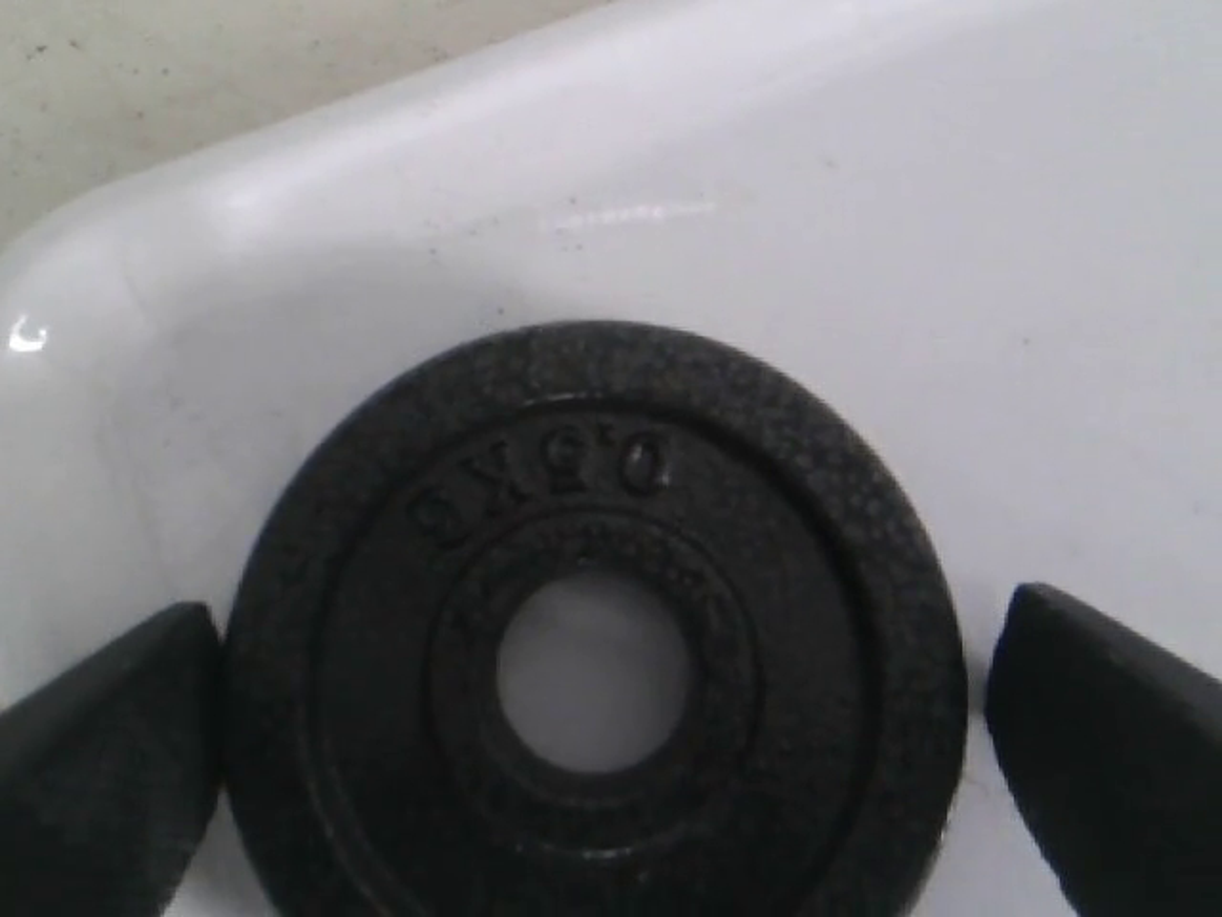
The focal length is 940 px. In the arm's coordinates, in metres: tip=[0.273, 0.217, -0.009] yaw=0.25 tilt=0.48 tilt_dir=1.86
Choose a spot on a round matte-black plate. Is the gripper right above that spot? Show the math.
Round matte-black plate: pixel (541, 453)
Spot straight below the gripper: (619, 682)
Gap right in the picture ≈ -0.010 m
Gap up in the picture ≈ 0.027 m
Picture right, in the arm's axes = (cos(yaw), sin(yaw)) = (cos(0.25), sin(0.25)) = (0.969, 0.247)
Picture up, in the arm's axes = (-sin(yaw), cos(yaw)) = (-0.247, 0.969)
Move = gap right × picture right + gap up × picture up = -0.010 × (0.969, 0.247) + 0.027 × (-0.247, 0.969) = (-0.016, 0.024) m
New position = tip + move = (0.273, 0.217) + (-0.016, 0.024) = (0.257, 0.241) m
Length of the move = √((-0.016)² + 0.024²) = 0.029 m
Lined up (within 0.02 m)? 0.029 ≥ 0.02, so no
